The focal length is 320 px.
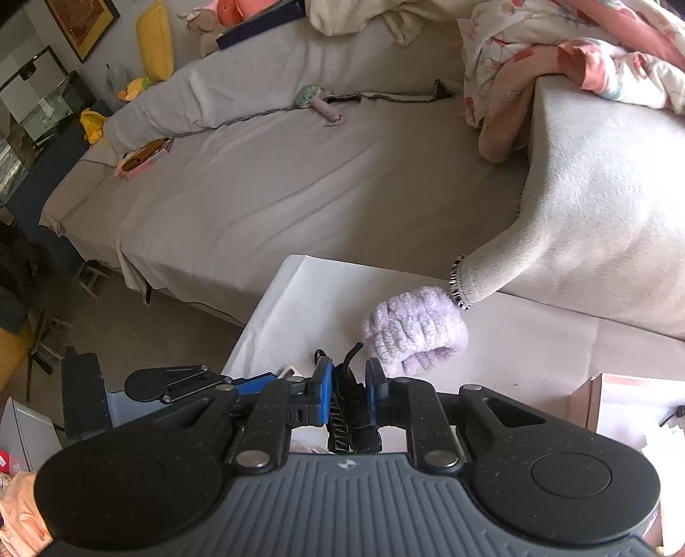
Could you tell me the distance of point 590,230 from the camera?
0.160 metres

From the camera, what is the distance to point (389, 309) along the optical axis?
0.251 m

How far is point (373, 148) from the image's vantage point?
571 mm

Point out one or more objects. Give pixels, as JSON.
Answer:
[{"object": "black ribbed band", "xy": [349, 411]}]

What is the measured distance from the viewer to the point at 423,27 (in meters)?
0.511

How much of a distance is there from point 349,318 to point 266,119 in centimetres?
79.1

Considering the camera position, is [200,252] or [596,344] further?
[200,252]

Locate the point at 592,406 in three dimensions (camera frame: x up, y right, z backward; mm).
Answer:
(-76, 160, -151)

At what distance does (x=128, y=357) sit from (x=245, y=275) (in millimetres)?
1045

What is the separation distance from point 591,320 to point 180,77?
1389 mm

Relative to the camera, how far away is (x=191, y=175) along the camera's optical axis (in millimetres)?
821

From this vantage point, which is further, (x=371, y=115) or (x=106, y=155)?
(x=106, y=155)

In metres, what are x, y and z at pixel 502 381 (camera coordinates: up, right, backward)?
(-0.076, 0.128, -0.235)

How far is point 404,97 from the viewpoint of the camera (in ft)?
2.181

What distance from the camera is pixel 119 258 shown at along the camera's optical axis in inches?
33.17

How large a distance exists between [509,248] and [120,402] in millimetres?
328

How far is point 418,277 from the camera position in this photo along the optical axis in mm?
310

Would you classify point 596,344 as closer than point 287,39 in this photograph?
Yes
